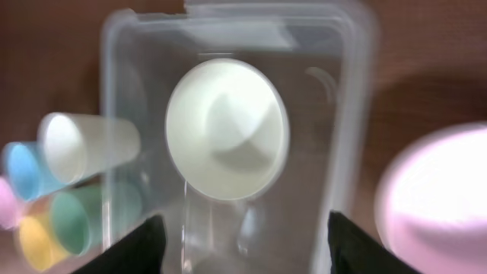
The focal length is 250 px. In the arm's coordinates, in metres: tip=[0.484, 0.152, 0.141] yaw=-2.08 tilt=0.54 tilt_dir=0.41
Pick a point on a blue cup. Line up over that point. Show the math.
Blue cup: at (34, 183)
Where the gripper would land: (311, 158)
Gap right in the picture ≈ -0.340 m
Gap up in the picture ≈ -0.054 m
Picture right, in the arm's axes = (cos(yaw), sin(yaw)) = (cos(-2.08), sin(-2.08)) = (-0.487, -0.873)
Picture up, in the arm's axes = (-sin(yaw), cos(yaw)) = (0.873, -0.487)
Move = gap right × picture right + gap up × picture up = -0.340 × (-0.487, -0.873) + (-0.054) × (0.873, -0.487) = (0.118, 0.323) m
New position = tip + move = (0.484, 0.152) + (0.118, 0.323) = (0.602, 0.475) m
Distance to move = √(0.118² + 0.323²) = 0.344 m
Lined up already (within 0.02 m)? 0.344 ≥ 0.02, so no
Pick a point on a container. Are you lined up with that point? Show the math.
Container: at (305, 41)
Where the gripper would land: (311, 158)
Gap right in the picture ≈ -0.008 m
Gap up in the picture ≈ 0.105 m
Picture right, in the arm's axes = (cos(yaw), sin(yaw)) = (cos(-2.08), sin(-2.08)) = (-0.487, -0.873)
Picture up, in the arm's axes = (-sin(yaw), cos(yaw)) = (0.873, -0.487)
Move = gap right × picture right + gap up × picture up = -0.008 × (-0.487, -0.873) + 0.105 × (0.873, -0.487) = (0.096, -0.044) m
New position = tip + move = (0.484, 0.152) + (0.096, -0.044) = (0.580, 0.108) m
Distance to move = √(0.096² + (-0.044)²) = 0.106 m
Lined up (within 0.02 m)? 0.106 ≥ 0.02, so no
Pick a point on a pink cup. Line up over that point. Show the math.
Pink cup: at (12, 206)
Where the gripper would land: (311, 158)
Gap right in the picture ≈ -0.416 m
Gap up in the picture ≈ -0.100 m
Picture right, in the arm's axes = (cos(yaw), sin(yaw)) = (cos(-2.08), sin(-2.08)) = (-0.487, -0.873)
Picture up, in the arm's axes = (-sin(yaw), cos(yaw)) = (0.873, -0.487)
Move = gap right × picture right + gap up × picture up = -0.416 × (-0.487, -0.873) + (-0.100) × (0.873, -0.487) = (0.115, 0.412) m
New position = tip + move = (0.484, 0.152) + (0.115, 0.412) = (0.599, 0.564) m
Distance to move = √(0.115² + 0.412²) = 0.428 m
Lined up already (within 0.02 m)? 0.428 ≥ 0.02, so no
